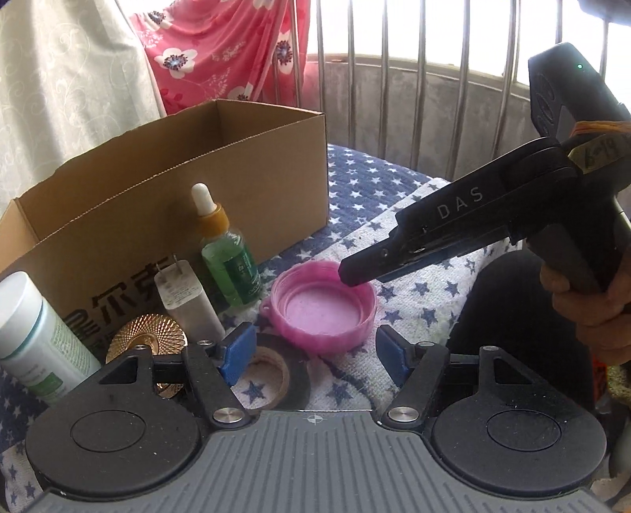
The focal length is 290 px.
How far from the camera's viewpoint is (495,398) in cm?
6.1

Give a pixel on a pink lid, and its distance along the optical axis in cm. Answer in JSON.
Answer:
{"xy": [323, 312], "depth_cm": 19.0}

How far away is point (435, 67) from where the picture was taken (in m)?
0.767

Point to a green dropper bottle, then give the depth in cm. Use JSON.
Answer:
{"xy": [227, 253], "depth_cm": 18.2}

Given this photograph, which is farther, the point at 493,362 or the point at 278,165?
the point at 278,165

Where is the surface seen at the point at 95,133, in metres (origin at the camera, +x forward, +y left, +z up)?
(0.757, 0.786, 0.451)

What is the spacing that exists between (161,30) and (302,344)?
1709mm

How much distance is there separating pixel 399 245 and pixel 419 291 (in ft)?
0.327

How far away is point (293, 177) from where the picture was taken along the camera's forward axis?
8.87 inches

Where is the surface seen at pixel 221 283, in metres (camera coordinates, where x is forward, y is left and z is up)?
(0.196, 0.066, -0.016)

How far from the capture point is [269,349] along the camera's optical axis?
0.174 metres

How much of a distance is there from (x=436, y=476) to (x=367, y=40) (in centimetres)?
117.0

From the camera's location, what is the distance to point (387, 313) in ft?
0.667

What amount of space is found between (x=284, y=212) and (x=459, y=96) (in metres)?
0.888

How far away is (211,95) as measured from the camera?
1.179 metres

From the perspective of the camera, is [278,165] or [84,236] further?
[278,165]

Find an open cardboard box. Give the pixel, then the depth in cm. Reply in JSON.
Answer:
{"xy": [158, 221], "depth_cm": 16.5}

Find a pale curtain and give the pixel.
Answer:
(59, 99)

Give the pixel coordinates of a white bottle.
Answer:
(38,339)

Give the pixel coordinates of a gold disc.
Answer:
(146, 339)

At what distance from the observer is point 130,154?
11.40 inches

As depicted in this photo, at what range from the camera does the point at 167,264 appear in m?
0.184

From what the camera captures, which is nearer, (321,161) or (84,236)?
(84,236)
